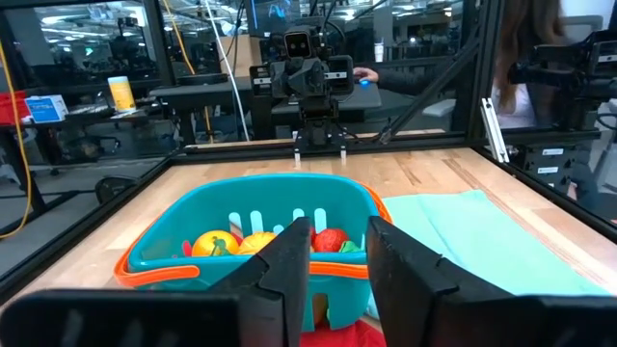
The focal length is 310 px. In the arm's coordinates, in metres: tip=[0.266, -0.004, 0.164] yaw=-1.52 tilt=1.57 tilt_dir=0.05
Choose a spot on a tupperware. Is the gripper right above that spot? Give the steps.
Tupperware: at (193, 217)
Going straight down, the gripper lands: below the image
Error right in the image ~ -0.155 m
Error up in the image ~ 0.227 m
Image right, in the arm's axes = (cos(yaw), sin(yaw)) = (cos(-1.52), sin(-1.52)) = (0.051, -0.999)
Image up, in the arm's axes = (-sin(yaw), cos(yaw)) = (0.999, 0.051)
Move = error right * image right + error up * image up = -0.155 * (0.051, -0.999) + 0.227 * (0.999, 0.051) = (0.219, 0.166) m
New position = tip + move = (0.266, -0.004) + (0.219, 0.166) = (0.485, 0.162) m
Length of the move = sqrt(0.219**2 + 0.166**2) = 0.275 m
Lined up (within 0.02 m)? 0.275 >= 0.02, so no
